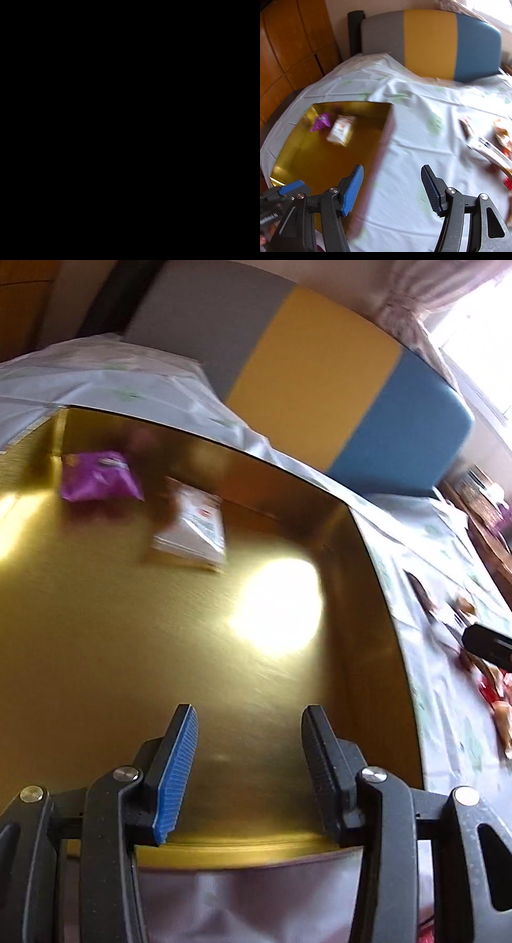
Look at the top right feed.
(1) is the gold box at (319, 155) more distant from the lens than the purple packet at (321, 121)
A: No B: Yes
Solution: A: No
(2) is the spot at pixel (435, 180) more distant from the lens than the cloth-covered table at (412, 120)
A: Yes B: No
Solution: B: No
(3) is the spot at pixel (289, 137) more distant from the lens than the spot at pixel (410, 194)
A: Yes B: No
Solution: A: Yes
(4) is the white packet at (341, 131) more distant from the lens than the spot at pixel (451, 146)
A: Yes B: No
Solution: A: Yes
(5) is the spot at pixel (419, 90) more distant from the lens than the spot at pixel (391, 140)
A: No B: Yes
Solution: B: Yes
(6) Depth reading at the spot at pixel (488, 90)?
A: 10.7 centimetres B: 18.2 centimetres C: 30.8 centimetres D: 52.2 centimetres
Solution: D: 52.2 centimetres
